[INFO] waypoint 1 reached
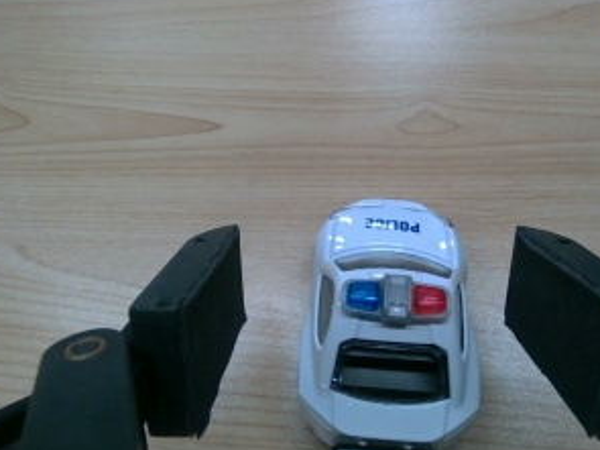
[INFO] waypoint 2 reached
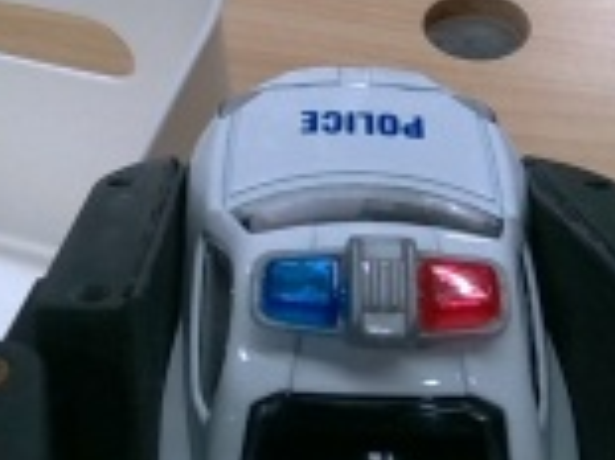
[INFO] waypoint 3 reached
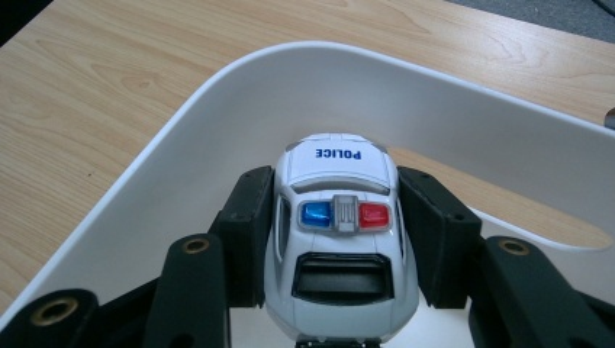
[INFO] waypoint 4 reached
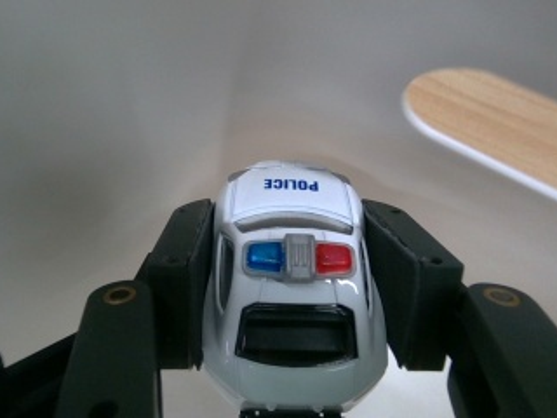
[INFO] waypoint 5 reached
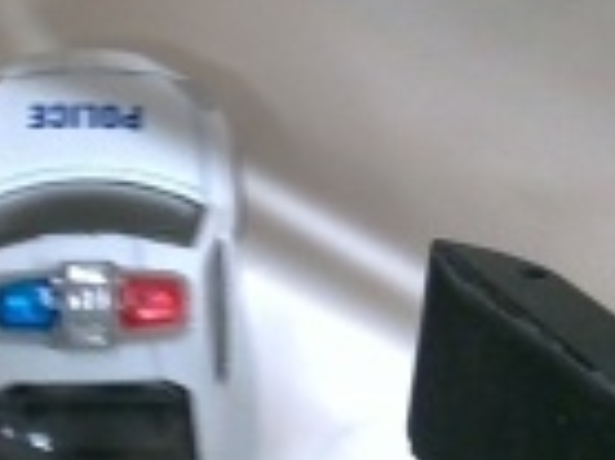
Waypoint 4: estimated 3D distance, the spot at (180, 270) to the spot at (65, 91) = 165 millimetres
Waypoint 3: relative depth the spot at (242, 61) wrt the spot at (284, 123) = -31 millimetres
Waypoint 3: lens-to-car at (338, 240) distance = 64 millimetres
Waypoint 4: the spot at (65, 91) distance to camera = 186 millimetres
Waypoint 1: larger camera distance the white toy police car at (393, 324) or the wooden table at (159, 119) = the wooden table
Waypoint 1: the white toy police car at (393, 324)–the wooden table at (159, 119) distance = 120 millimetres
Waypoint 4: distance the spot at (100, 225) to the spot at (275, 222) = 125 millimetres
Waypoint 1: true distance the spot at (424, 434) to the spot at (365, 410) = 13 millimetres
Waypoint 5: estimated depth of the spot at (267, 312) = 146 millimetres
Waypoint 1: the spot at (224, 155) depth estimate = 156 millimetres
